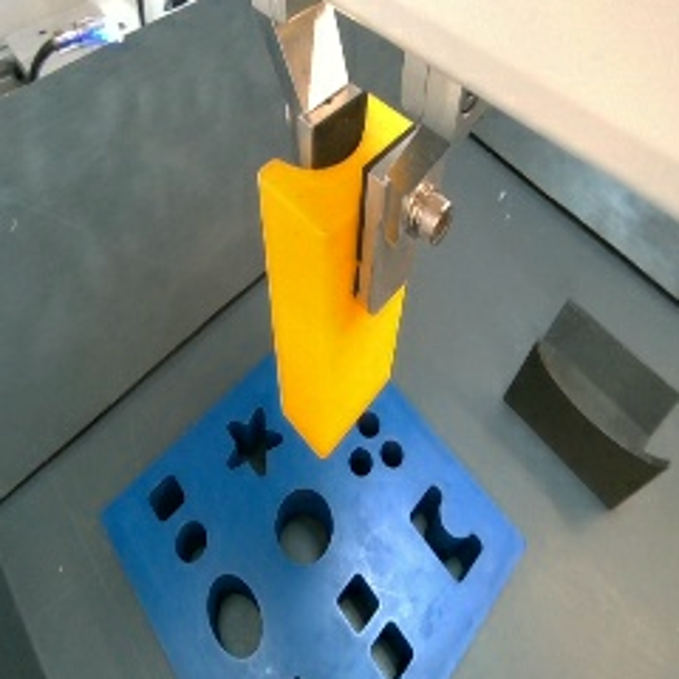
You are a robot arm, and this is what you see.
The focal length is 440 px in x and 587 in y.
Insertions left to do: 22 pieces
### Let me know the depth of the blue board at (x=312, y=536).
0.372 m

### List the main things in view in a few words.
Metal gripper, yellow block, blue board with holes, dark curved block

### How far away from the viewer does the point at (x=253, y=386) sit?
0.376 m

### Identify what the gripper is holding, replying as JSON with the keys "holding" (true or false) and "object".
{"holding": true, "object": "yellow block with a curved notch"}

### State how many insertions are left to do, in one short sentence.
There are 22 pieces left to insert.

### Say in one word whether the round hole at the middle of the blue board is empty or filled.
Empty

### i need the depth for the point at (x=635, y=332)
0.498 m

